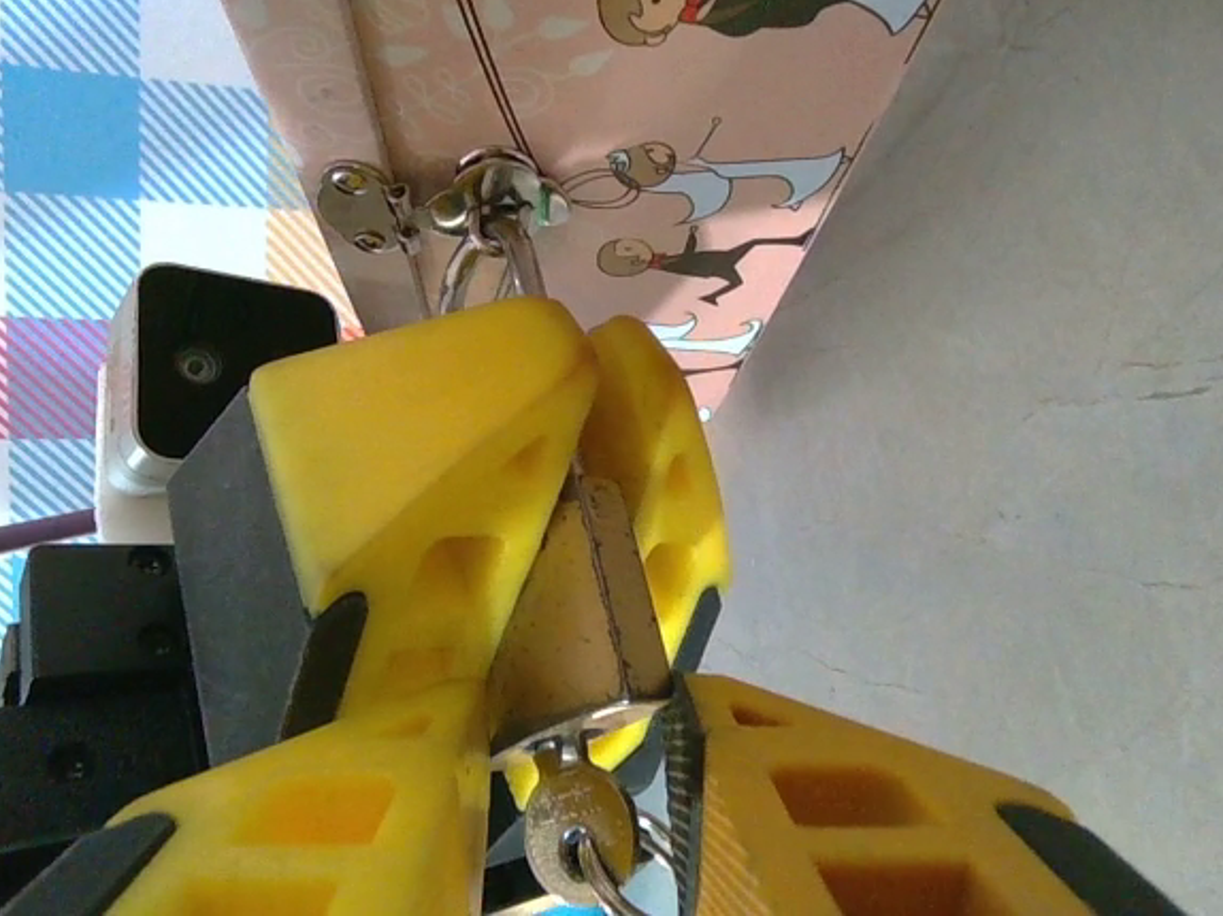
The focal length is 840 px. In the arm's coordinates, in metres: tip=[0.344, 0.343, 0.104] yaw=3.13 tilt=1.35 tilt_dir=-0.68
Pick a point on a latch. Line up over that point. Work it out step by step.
Latch: pixel (437, 203)
Where the gripper would land: (578, 723)
Gap right in the picture ≈ -0.025 m
Gap up in the picture ≈ 0.072 m
Picture right, in the arm's axes = (cos(yaw), sin(yaw)) = (cos(3.13), sin(3.13)) = (-1.000, 0.012)
Picture up, in the arm's axes = (-sin(yaw), cos(yaw)) = (-0.012, -1.000)
Move = gap right × picture right + gap up × picture up = -0.025 × (-1.000, 0.012) + 0.072 × (-0.012, -1.000) = (0.024, -0.072) m
Goal = tip + move = (0.344, 0.343) + (0.024, -0.072) = (0.368, 0.271) m
Distance to move = √(0.024² + (-0.072)²) = 0.076 m
Lined up already (within 0.02 m)? 0.076 ≥ 0.02, so no
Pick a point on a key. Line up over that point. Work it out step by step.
Key: pixel (580, 831)
Where the gripper would land: (578, 723)
Gap right in the picture ≈ 0.006 m
Gap up in the picture ≈ -0.009 m
Picture right, in the arm's axes = (cos(yaw), sin(yaw)) = (cos(3.13), sin(3.13)) = (-1.000, 0.012)
Picture up, in the arm's axes = (-sin(yaw), cos(yaw)) = (-0.012, -1.000)
Move = gap right × picture right + gap up × picture up = 0.006 × (-1.000, 0.012) + (-0.009) × (-0.012, -1.000) = (-0.006, 0.009) m
Goal = tip + move = (0.344, 0.343) + (-0.006, 0.009) = (0.338, 0.352) m
Distance to move = √((-0.006)² + 0.009²) = 0.011 m
Lined up already (within 0.02 m)? 0.011 < 0.02, so yes
